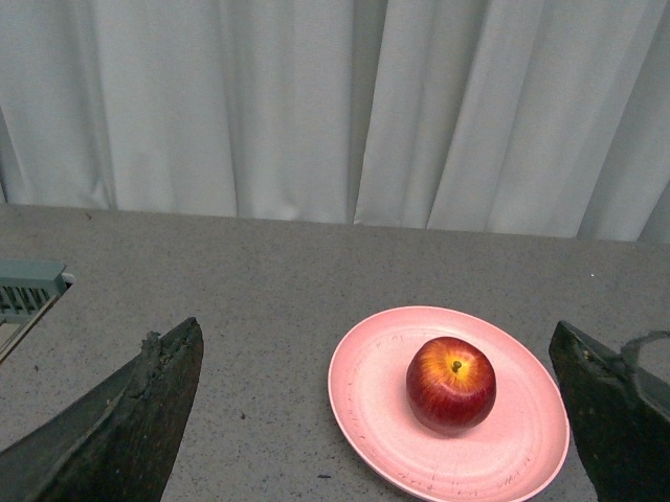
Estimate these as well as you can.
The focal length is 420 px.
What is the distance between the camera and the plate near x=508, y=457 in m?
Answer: 0.366 m
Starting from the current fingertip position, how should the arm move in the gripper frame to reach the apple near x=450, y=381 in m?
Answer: Right by 0.087 m, down by 0.197 m, forward by 0.171 m
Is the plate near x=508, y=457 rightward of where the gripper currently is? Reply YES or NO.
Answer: YES
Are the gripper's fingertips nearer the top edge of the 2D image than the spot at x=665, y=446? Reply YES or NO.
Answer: YES
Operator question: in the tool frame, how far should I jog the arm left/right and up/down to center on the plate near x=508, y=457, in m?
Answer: Right by 0.144 m, down by 0.270 m
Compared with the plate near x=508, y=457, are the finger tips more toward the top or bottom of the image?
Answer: Top
